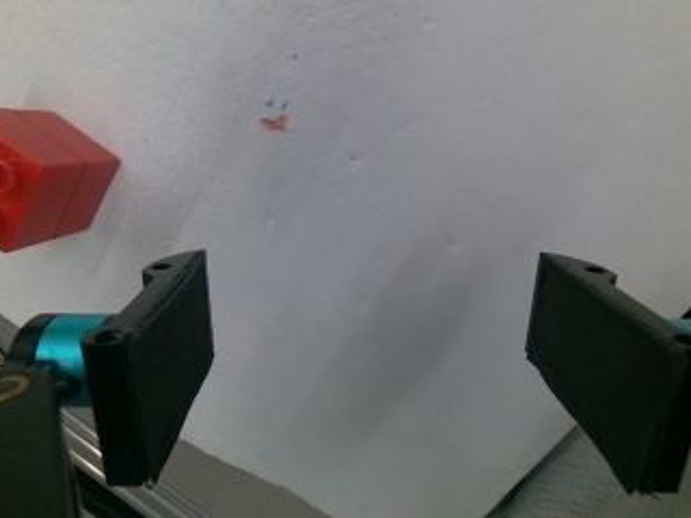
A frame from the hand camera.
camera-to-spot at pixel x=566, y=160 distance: 5.4 inches
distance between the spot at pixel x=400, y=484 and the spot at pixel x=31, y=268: 6.4 inches
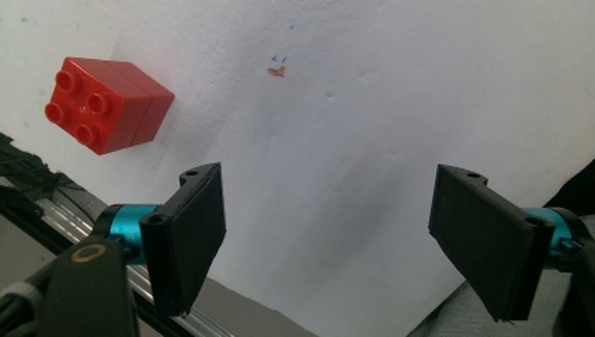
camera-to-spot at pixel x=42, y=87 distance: 6.9 inches
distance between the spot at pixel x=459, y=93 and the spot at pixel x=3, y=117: 10.1 inches
